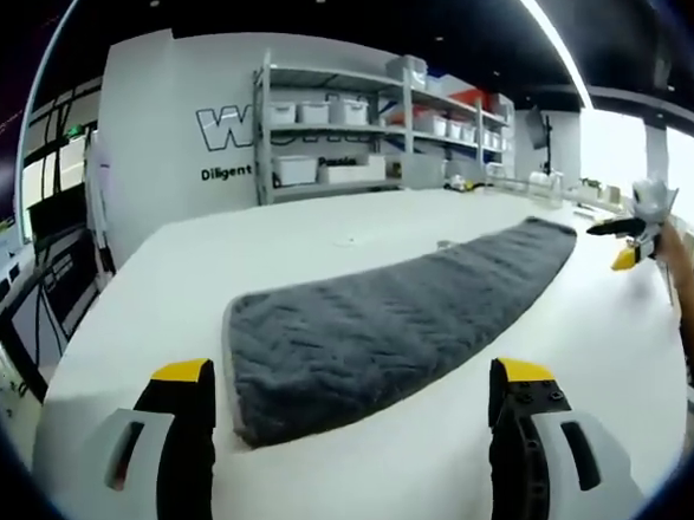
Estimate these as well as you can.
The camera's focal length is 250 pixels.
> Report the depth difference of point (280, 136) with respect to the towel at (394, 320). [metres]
Point (280, 136) sits 2.15 m further back.
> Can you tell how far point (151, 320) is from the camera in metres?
Roughly 0.22 m from the viewpoint.
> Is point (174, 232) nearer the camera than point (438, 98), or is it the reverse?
Point (174, 232), I think.
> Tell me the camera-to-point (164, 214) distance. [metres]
Roughly 1.95 m.
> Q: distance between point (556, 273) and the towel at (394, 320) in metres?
Around 0.28 m, point to point.
